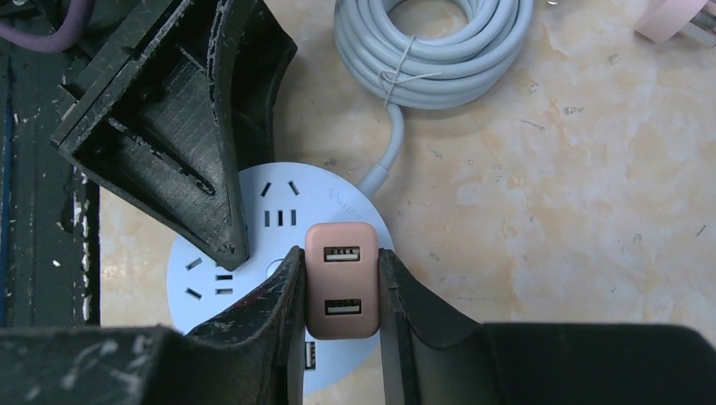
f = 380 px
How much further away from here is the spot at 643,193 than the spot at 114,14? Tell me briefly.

Looks like 4.4 cm.

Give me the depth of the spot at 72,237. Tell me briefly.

It's 25.6 cm away.

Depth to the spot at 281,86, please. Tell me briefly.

About 24.8 cm from the camera.

